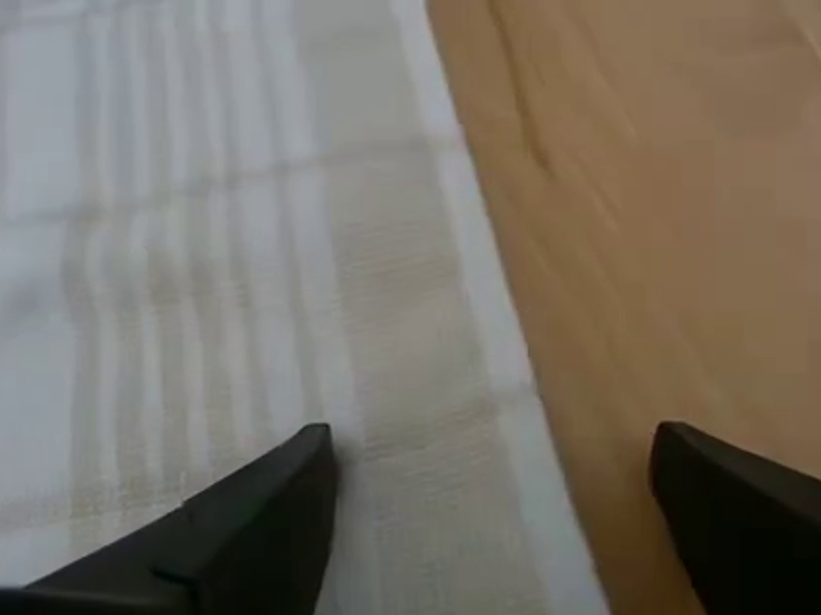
Relative to where the hand is now, is the towel @ (156, 262) left or right? Answer: left
From the tips of the fingers, how far forward along the approach axis is the towel @ (156, 262)? Report lengths in inches. No need to be exact. Answer: 1
